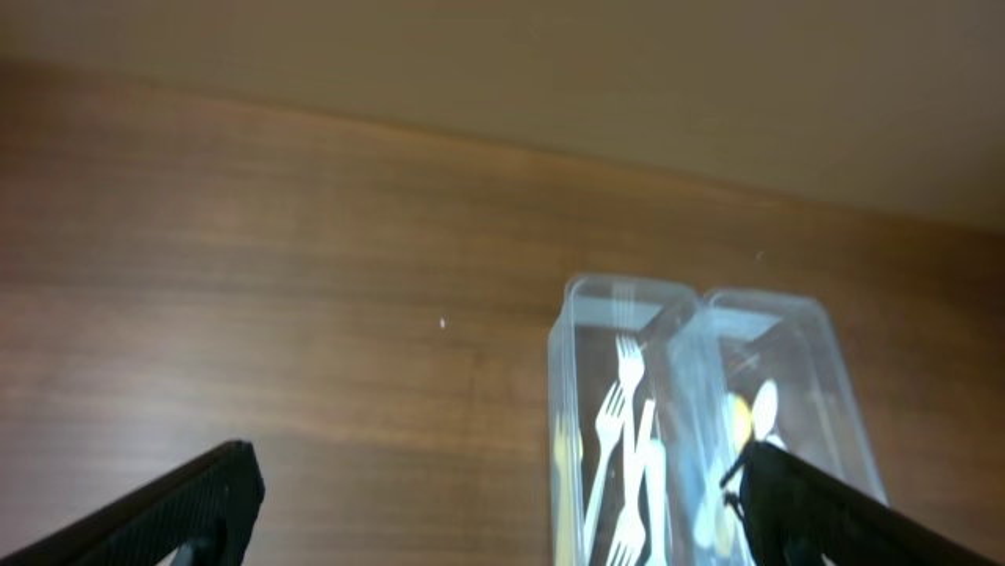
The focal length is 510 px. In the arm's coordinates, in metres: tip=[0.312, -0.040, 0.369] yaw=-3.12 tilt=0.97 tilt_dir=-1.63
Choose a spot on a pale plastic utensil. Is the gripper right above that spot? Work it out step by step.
Pale plastic utensil: pixel (613, 407)
Going straight down, the gripper lands at: (445, 544)
Error right in the picture ≈ 0.161 m
Error up in the picture ≈ 0.126 m
Picture right, in the arm's axes = (cos(yaw), sin(yaw)) = (cos(-3.12), sin(-3.12)) = (-1.000, -0.022)
Picture up, in the arm's axes = (-sin(yaw), cos(yaw)) = (0.022, -1.000)
Move = error right × picture right + error up × picture up = 0.161 × (-1.000, -0.022) + 0.126 × (0.022, -1.000) = (-0.158, -0.130) m
Goal = tip + move = (0.312, -0.040) + (-0.158, -0.130) = (0.154, -0.170) m
Length of the move = √((-0.158)² + (-0.130)²) = 0.205 m
Lined up (within 0.02 m)? 0.205 ≥ 0.02, so no
